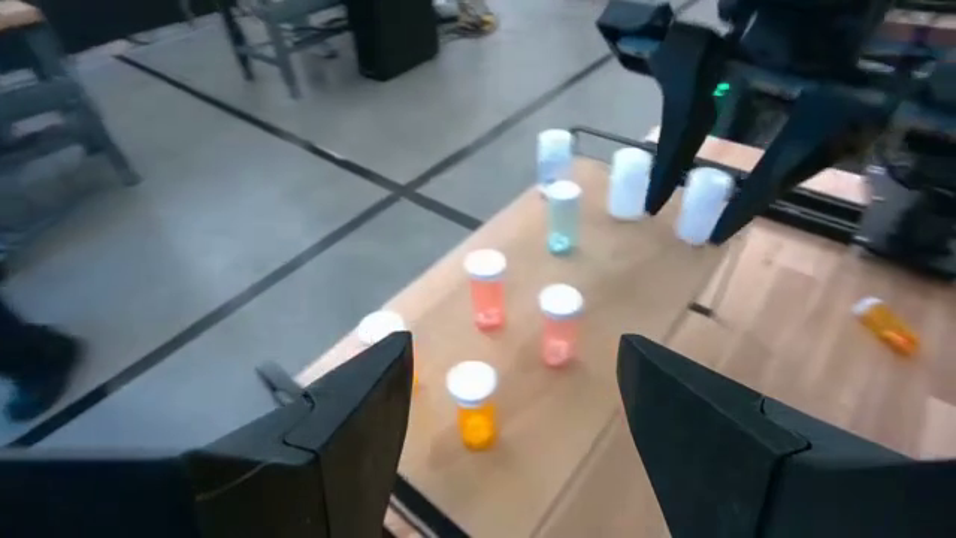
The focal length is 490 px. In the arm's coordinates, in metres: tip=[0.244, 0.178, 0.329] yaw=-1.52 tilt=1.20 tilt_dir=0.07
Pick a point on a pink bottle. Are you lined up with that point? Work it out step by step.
Pink bottle: pixel (559, 299)
Going straight down, the gripper lands: below the picture
Error right in the picture ≈ 0.031 m
Error up in the picture ≈ 0.154 m
Picture right, in the arm's axes = (cos(yaw), sin(yaw)) = (cos(-1.52), sin(-1.52)) = (0.051, -0.999)
Picture up, in the arm's axes = (-sin(yaw), cos(yaw)) = (0.999, 0.051)
Move = error right × picture right + error up × picture up = 0.031 × (0.051, -0.999) + 0.154 × (0.999, 0.051) = (0.155, -0.023) m
Target = tip + move = (0.244, 0.178) + (0.155, -0.023) = (0.399, 0.155) m
Length of the move = √(0.155² + (-0.023)²) = 0.157 m
Lined up (within 0.02 m)? 0.157 ≥ 0.02, so no
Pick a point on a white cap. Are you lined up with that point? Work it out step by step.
White cap: pixel (469, 380)
Going straight down, the gripper lands: below the picture
Error right in the picture ≈ -0.026 m
Error up in the picture ≈ 0.094 m
Picture right, in the arm's axes = (cos(yaw), sin(yaw)) = (cos(-1.52), sin(-1.52)) = (0.051, -0.999)
Picture up, in the arm's axes = (-sin(yaw), cos(yaw)) = (0.999, 0.051)
Move = error right × picture right + error up × picture up = -0.026 × (0.051, -0.999) + 0.094 × (0.999, 0.051) = (0.093, 0.031) m
Target = tip + move = (0.244, 0.178) + (0.093, 0.031) = (0.337, 0.209) m
Length of the move = √(0.093² + 0.031²) = 0.098 m
Lined up (within 0.02 m)? 0.098 ≥ 0.02, so no
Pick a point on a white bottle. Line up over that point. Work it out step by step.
White bottle: pixel (632, 162)
Going straight down, the gripper lands: below the picture
Error right in the picture ≈ 0.117 m
Error up in the picture ≈ 0.319 m
Picture right, in the arm's axes = (cos(yaw), sin(yaw)) = (cos(-1.52), sin(-1.52)) = (0.051, -0.999)
Picture up, in the arm's axes = (-sin(yaw), cos(yaw)) = (0.999, 0.051)
Move = error right × picture right + error up × picture up = 0.117 × (0.051, -0.999) + 0.319 × (0.999, 0.051) = (0.325, -0.101) m
Target = tip + move = (0.244, 0.178) + (0.325, -0.101) = (0.569, 0.077) m
Length of the move = √(0.325² + (-0.101)²) = 0.340 m
Lined up to begin with (within 0.02 m)? 0.340 ≥ 0.02, so no
